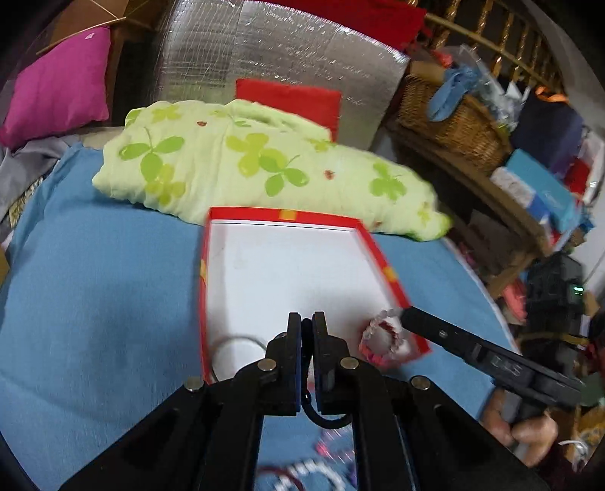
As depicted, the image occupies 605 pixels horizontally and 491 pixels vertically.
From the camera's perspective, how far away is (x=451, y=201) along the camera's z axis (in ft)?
2.933

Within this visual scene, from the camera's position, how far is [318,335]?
0.341ft

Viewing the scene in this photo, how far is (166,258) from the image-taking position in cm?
27.4

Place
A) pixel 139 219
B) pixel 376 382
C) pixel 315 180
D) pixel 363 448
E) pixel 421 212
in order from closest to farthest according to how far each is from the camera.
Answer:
pixel 363 448 < pixel 376 382 < pixel 139 219 < pixel 315 180 < pixel 421 212

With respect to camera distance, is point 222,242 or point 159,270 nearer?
point 159,270

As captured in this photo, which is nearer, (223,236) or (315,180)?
(223,236)

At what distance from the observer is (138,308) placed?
0.689 feet

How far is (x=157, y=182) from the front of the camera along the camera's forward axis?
28.2 cm

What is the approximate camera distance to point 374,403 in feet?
0.198

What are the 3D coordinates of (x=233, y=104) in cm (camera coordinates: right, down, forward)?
(-23.0, -51.2, 62.2)

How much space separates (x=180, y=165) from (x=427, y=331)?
372 millimetres

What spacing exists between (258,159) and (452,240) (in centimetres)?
89.9

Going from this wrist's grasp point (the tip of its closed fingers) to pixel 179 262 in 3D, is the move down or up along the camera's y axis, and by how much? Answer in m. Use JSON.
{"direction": "up", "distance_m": 0.030}

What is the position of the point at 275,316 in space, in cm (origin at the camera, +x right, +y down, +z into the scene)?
(-3.1, 6.6, 26.0)

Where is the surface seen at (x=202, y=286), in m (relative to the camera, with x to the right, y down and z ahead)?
(-0.106, 0.029, 0.229)

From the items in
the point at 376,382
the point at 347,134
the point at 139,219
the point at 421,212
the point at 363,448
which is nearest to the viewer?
the point at 363,448

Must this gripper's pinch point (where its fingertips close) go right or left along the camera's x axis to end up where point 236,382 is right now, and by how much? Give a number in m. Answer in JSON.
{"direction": "left", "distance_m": 0.023}

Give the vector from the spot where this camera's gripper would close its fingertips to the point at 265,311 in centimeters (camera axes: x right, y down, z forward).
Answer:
(-4.2, 2.6, 13.0)

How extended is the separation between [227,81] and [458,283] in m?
1.009

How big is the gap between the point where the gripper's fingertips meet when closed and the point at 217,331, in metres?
0.135

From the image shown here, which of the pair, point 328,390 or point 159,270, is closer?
point 328,390

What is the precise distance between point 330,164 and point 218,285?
0.962 ft

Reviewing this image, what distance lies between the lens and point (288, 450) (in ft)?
0.518

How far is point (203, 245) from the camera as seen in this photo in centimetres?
27.1

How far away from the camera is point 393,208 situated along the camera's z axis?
1.444 feet

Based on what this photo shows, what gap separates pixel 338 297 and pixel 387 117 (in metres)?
0.956

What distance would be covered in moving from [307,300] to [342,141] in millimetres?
867
